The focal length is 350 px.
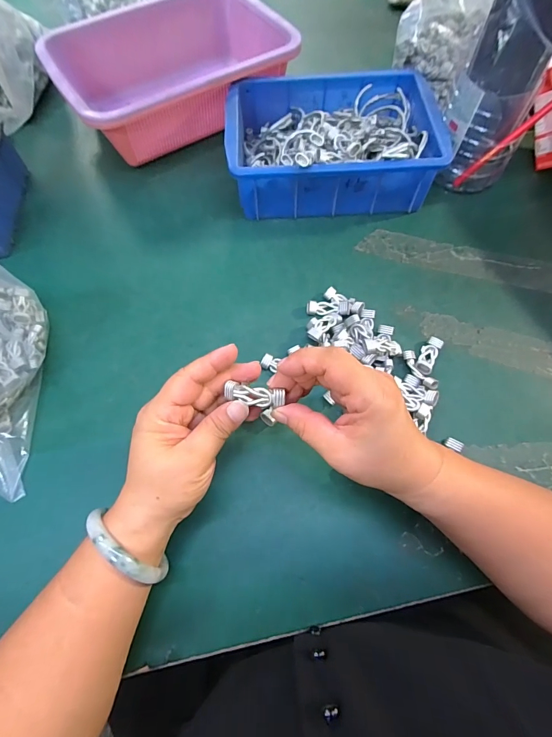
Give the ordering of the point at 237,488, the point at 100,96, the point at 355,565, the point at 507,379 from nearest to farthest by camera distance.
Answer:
the point at 355,565 → the point at 237,488 → the point at 507,379 → the point at 100,96

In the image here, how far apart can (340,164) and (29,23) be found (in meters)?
0.551

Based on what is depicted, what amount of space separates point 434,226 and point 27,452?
1.638ft

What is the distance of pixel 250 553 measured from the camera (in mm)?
286

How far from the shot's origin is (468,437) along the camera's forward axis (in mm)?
320

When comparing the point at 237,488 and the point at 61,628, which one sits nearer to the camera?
the point at 61,628

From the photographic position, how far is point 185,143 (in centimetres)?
48.4

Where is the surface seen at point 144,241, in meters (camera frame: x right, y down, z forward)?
(-0.163, -0.157, 0.434)

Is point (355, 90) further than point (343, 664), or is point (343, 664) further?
point (355, 90)

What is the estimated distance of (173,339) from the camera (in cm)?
37.2

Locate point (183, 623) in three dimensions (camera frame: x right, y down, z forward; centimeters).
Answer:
(-7.0, 19.2, 26.4)

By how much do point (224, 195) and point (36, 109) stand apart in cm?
33.5

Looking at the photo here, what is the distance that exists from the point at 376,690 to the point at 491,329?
1.068 feet

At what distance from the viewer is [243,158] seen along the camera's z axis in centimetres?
43.9

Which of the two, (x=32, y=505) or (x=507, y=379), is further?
(x=507, y=379)

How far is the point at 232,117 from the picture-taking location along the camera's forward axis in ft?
1.360

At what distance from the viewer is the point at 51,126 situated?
0.529 m

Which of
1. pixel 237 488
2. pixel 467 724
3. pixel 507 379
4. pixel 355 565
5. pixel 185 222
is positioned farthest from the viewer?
pixel 185 222

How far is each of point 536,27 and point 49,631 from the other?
25.25 inches

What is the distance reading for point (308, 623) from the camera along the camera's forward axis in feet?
0.857

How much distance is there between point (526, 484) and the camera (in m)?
0.245

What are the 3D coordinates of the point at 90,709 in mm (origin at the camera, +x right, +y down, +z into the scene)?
(-114, 210, 216)

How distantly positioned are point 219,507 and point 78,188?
1.499 ft
